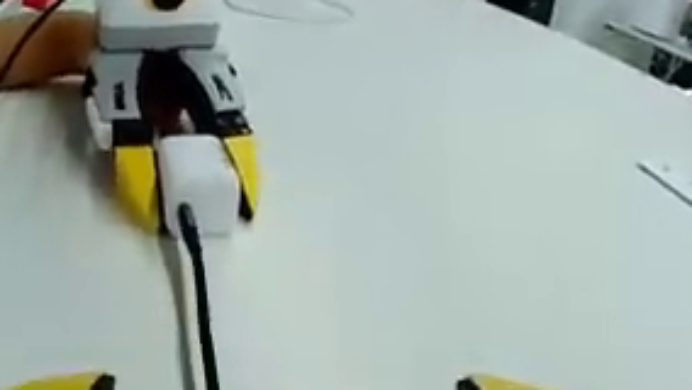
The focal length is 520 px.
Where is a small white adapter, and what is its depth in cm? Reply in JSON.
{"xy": [198, 176], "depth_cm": 24.8}
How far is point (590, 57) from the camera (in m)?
0.976
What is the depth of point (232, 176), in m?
0.253
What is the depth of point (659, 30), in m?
2.094
